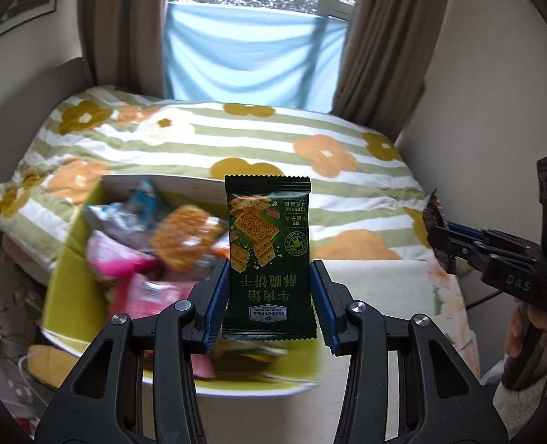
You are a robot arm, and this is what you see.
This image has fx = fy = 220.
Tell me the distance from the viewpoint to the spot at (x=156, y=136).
The spot at (x=156, y=136) sits about 30 inches away.
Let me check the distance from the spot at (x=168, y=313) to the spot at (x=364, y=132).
About 53 inches.
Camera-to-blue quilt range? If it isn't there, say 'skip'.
skip
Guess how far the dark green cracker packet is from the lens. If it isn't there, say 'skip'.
It's about 5 inches away.
